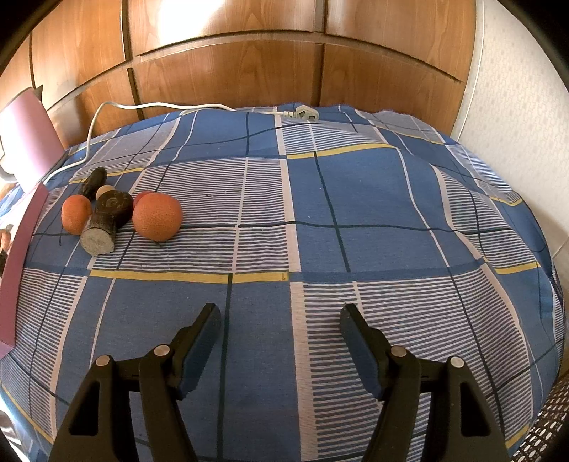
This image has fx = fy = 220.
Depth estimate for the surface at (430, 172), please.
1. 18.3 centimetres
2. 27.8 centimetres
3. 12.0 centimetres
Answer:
1
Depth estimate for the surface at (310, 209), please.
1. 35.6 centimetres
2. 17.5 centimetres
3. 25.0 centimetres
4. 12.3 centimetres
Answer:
2
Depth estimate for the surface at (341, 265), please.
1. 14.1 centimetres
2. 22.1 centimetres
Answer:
1
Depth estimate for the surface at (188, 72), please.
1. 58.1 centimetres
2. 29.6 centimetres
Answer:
2
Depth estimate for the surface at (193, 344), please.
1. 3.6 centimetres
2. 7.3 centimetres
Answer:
2
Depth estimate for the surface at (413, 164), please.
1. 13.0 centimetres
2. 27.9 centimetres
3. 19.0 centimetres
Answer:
3
